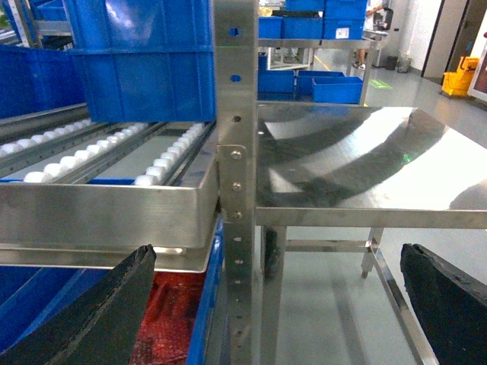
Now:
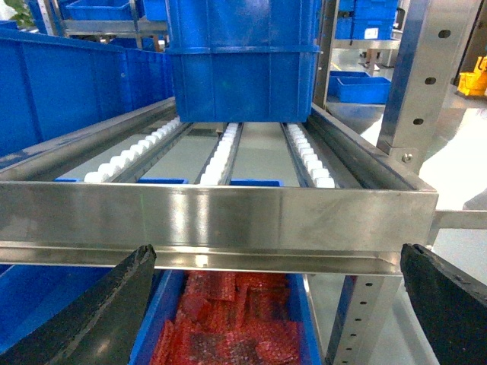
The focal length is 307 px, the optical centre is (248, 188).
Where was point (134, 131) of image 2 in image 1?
[36, 130]
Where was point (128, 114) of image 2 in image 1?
[33, 114]
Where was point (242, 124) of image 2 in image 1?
[157, 124]
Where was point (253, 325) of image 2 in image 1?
[157, 322]
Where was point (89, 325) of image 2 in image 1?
on the gripper
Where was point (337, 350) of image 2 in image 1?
[231, 349]
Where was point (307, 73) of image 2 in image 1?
[207, 72]
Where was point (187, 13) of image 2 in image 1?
[84, 13]
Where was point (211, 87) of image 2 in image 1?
[116, 87]
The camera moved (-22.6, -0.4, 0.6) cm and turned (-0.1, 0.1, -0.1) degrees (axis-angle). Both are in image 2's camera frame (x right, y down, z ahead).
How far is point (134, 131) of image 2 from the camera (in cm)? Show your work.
Match in image 1: (36, 130)
Lens distortion: small
Without the rotation = (36, 130) rotated by (0.1, -0.1, 0.1) degrees = (35, 129)
Parallax in x = 35 - 134 = -99 px
Pixels from centre = 35 - 248 = -213 px
Depth = (focal length * move right - pixels from centre * move ahead) / parallax = (307 * (-22.6) - (-213) * 0.6) / (-99) = (-6938.2 - (-127.8)) / (-99) = -6810.4 / (-99) = 68.8 cm
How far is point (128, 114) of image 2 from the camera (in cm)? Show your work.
Match in image 1: (33, 114)
Lens distortion: small
Without the rotation = (33, 114) rotated by (0.1, -0.1, 0.1) degrees = (32, 113)
Parallax in x = 32 - 128 = -96 px
Pixels from centre = 32 - 248 = -216 px
Depth = (focal length * move right - pixels from centre * move ahead) / parallax = (307 * (-22.6) - (-216) * 0.6) / (-96) = (-6938.2 - (-129.6)) / (-96) = -6808.6 / (-96) = 70.9 cm
